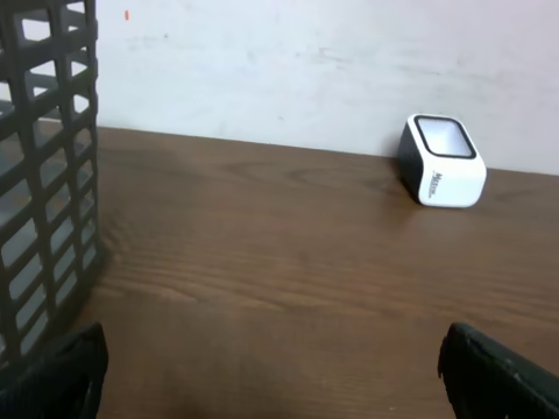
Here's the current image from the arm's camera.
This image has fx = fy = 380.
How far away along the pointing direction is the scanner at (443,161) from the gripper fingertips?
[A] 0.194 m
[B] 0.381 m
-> B
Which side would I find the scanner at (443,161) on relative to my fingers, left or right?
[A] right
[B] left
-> A
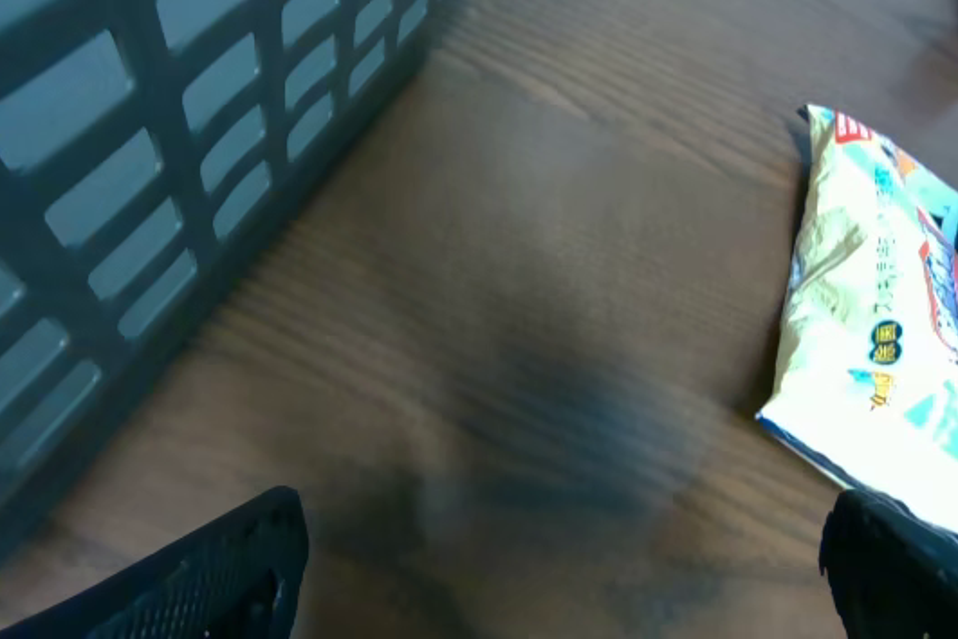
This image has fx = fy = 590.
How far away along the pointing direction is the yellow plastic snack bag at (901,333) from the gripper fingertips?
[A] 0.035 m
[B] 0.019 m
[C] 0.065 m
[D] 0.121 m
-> D
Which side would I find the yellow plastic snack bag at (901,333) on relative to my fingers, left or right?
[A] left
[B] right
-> B
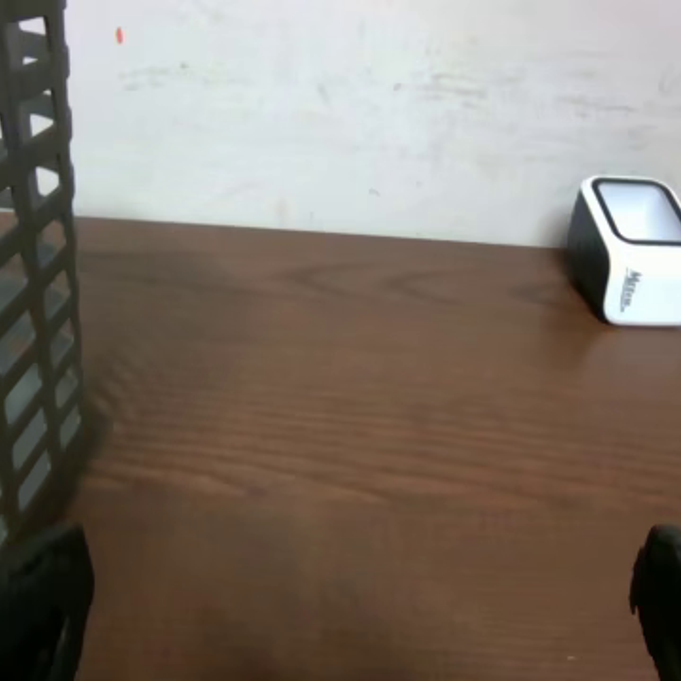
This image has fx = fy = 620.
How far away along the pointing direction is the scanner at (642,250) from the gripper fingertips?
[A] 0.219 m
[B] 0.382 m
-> B
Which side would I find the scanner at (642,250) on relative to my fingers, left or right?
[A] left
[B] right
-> B
